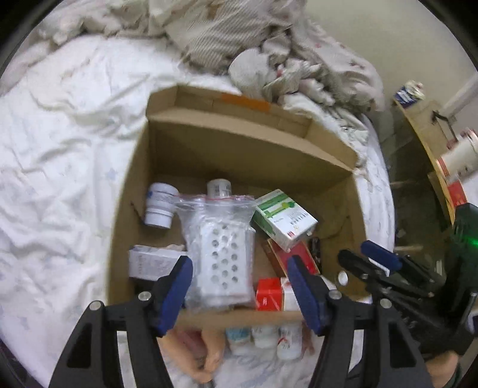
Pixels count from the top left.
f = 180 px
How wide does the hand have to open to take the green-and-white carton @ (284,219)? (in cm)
approx. 8.1 cm
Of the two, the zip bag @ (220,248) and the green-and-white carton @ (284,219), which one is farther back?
the green-and-white carton
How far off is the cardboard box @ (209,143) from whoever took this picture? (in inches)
approx. 7.7 in
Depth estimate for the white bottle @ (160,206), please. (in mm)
approx. 197 mm
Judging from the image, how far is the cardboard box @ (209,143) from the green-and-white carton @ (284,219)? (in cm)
approx. 13.0 cm
